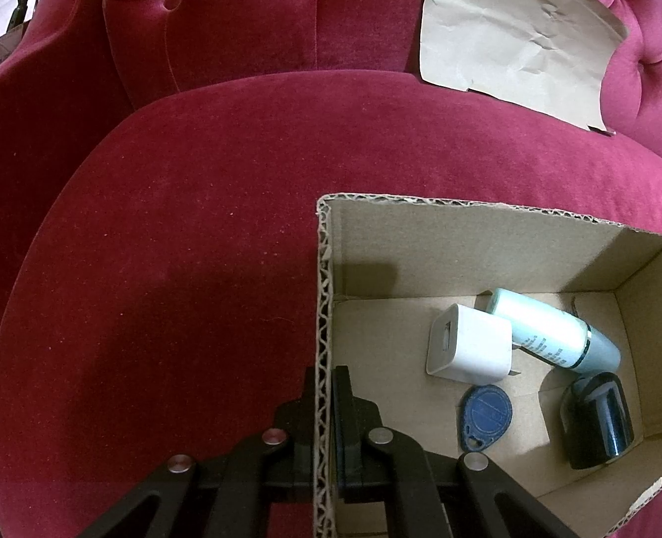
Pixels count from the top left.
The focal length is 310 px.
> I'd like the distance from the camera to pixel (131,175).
21.1 centimetres
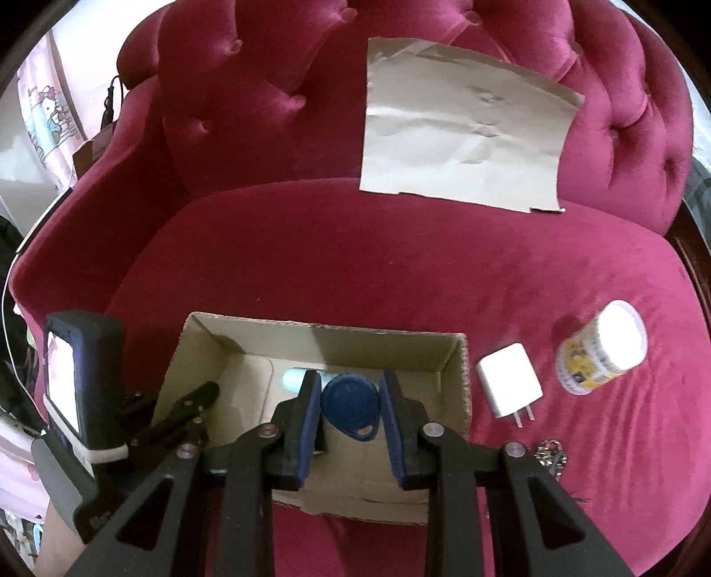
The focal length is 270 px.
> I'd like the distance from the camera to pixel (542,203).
29.8 centimetres
